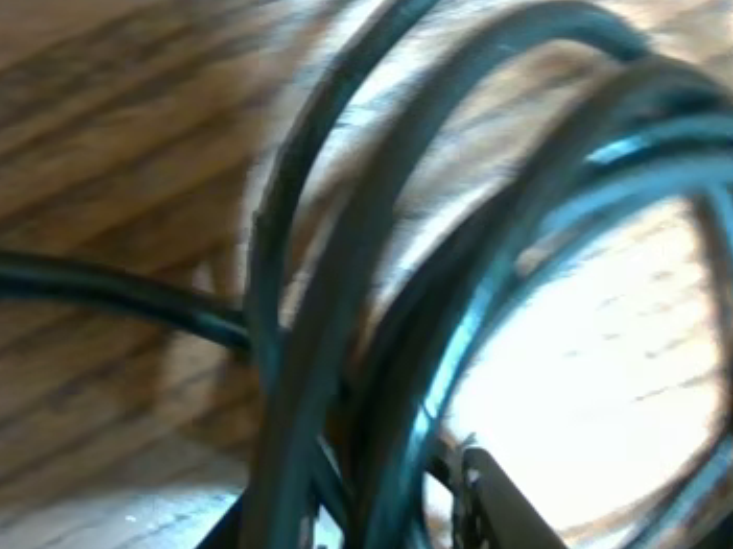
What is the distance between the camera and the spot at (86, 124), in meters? The depth is 0.075 meters.
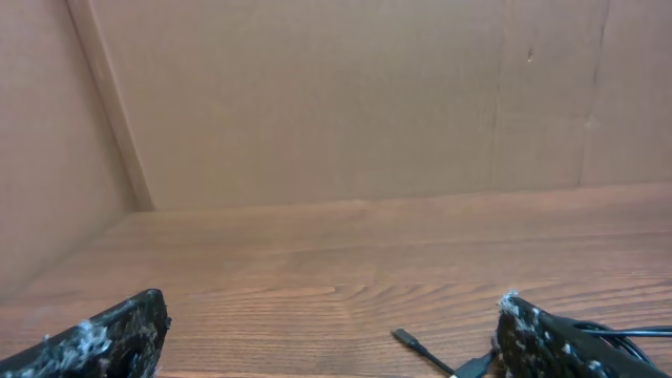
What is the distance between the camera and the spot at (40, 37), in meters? The depth is 0.569 meters.
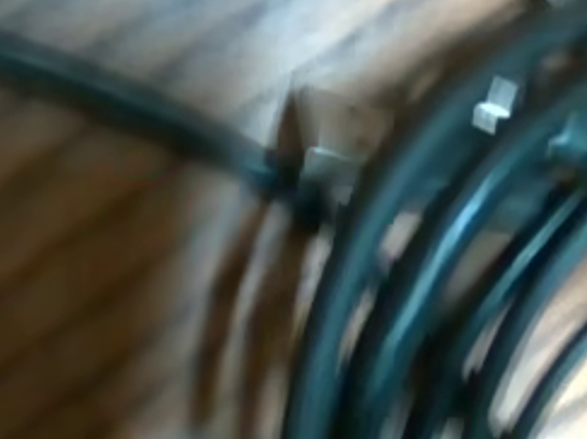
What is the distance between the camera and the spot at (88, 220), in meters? The depth is 0.094 meters.
